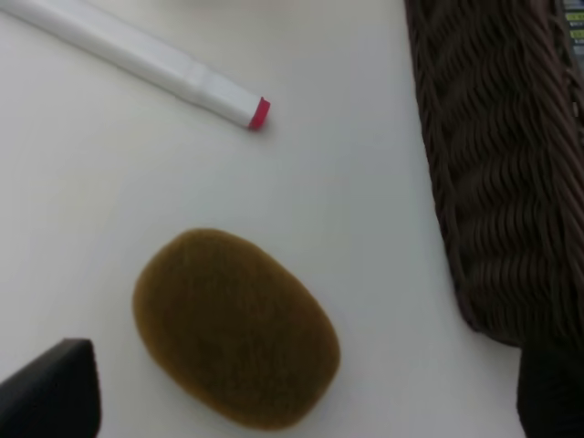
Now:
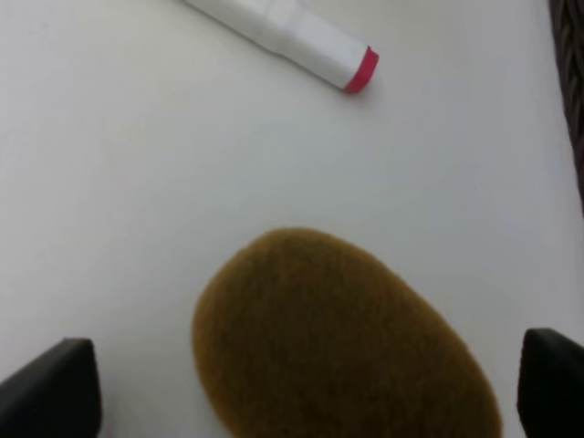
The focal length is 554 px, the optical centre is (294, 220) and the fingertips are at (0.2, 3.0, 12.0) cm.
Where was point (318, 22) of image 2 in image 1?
[224, 81]
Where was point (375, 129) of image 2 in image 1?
[273, 155]
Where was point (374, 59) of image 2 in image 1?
[267, 106]
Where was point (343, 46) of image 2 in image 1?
[243, 98]
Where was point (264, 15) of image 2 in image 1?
[184, 78]
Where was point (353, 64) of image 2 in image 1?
[251, 110]
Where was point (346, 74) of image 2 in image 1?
[246, 117]
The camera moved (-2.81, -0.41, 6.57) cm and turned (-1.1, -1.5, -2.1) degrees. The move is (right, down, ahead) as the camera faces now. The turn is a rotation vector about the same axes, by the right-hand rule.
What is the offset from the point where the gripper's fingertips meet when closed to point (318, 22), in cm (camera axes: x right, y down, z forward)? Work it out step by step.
Match in image 1: (224, 81)
Lens distortion: small
With the camera's turn undone = (224, 81) rotated by (1.1, 1.5, 2.1) degrees = (244, 68)
Disparity in x = 244 − 318 = -74 px
Pixels from centre = 244 − 294 = -50 px
Depth = (focal length × move right − pixels from centre × move ahead) / disparity = (554 × (-2.81) − (-50) × 6.57) / (-74) = (-1556.74 − (-328.5)) / (-74) = -1228.24 / (-74) = 16.6 cm
Right of the camera = (x − centre x) × depth / focal length = (318 − 294) × 16.6 / 554 = 0.7 cm
Down from the camera = (y − centre y) × depth / focal length = (22 − 220) × 16.6 / 554 = -5.9 cm
Offset = (right, down, depth) − fingertips = (0.7, -5.9, 16.6) − (0.2, 3.0, 12.0) = (0.5, -8.9, 4.6) cm
Is that point where the fingertips would close? no
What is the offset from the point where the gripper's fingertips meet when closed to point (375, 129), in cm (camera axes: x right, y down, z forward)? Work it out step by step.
Match in image 1: (273, 155)
Lens distortion: small
With the camera's turn undone = (273, 155) rotated by (1.1, 1.5, 2.1) degrees = (290, 144)
Disparity in x = 290 − 375 = -85 px
Pixels from centre = 290 − 294 = -4 px
Depth = (focal length × move right − pixels from centre × move ahead) / disparity = (554 × (-2.81) − (-4) × 6.57) / (-85) = (-1556.74 − (-26.28)) / (-85) = -1530.46 / (-85) = 18.0 cm
Right of the camera = (x − centre x) × depth / focal length = (375 − 294) × 18.0 / 554 = 2.6 cm
Down from the camera = (y − centre y) × depth / focal length = (129 − 220) × 18.0 / 554 = -3.0 cm
Offset = (right, down, depth) − fingertips = (2.6, -3.0, 18.0) − (0.2, 3.0, 12.0) = (2.4, -6.0, 6.0) cm
Is that point where the fingertips would close? no
